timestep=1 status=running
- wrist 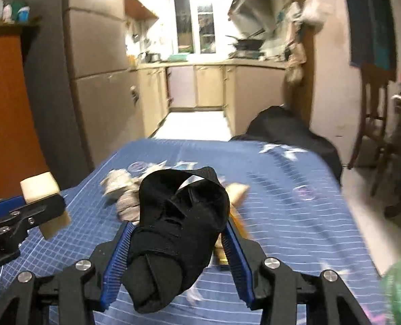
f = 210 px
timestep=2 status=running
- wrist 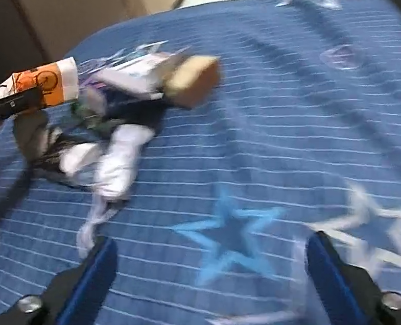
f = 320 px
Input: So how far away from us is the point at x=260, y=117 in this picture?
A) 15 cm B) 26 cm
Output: B
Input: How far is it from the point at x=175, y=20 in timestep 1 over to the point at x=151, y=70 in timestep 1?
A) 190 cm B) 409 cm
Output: A
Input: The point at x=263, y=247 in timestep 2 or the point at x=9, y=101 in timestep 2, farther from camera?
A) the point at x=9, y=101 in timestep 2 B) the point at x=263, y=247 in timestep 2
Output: A
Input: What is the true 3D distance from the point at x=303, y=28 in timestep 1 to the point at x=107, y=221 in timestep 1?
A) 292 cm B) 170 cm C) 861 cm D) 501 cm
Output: B
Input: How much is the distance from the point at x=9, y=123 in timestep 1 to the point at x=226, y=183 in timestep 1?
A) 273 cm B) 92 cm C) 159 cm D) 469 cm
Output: B
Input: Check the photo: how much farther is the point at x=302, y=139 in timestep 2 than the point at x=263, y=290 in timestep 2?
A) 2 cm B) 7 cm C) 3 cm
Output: B
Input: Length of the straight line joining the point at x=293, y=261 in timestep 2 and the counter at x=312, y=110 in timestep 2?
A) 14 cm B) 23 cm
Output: A
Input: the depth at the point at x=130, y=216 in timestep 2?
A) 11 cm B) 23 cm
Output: B
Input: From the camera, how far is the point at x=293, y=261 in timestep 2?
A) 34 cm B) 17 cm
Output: B
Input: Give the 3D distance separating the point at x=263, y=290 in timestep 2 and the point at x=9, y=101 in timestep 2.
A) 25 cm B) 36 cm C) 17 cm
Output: A
